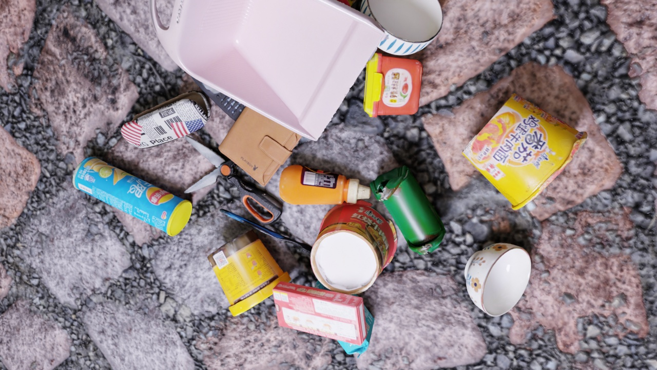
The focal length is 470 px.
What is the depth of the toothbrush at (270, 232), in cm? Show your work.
Opposite edges: (221, 208), (310, 250)
Real size parallel to the image plane: about 17.5 cm
Size in pixels = sqrt((310 - 221)^2 + (250 - 208)^2) = 98 px
Distance = focal length * real size / size in pixels = 470 * 17.5 / 98 = 83.9 cm
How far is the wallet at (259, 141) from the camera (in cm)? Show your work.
Opposite edges: (231, 126), (285, 161)
Real size parallel to the image plane: about 10.6 cm
Size in pixels = sqrt((285 - 231)^2 + (161 - 126)^2) = 64 px
Distance = focal length * real size / size in pixels = 470 * 10.6 / 64 = 77.8 cm
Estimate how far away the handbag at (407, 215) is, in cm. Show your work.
Opposite edges: (384, 173), (435, 249)
Real size parallel to the image plane: about 14.0 cm
Size in pixels = sqrt((435 - 384)^2 + (249 - 173)^2) = 92 px
Distance = focal length * real size / size in pixels = 470 * 14.0 / 92 = 71.5 cm
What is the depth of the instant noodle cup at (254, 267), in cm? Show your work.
Opposite edges: (229, 310), (289, 274)
Real size parallel to the image plane: about 12.2 cm
Size in pixels = sqrt((289 - 229)^2 + (310 - 274)^2) = 70 px
Distance = focal length * real size / size in pixels = 470 * 12.2 / 70 = 81.9 cm
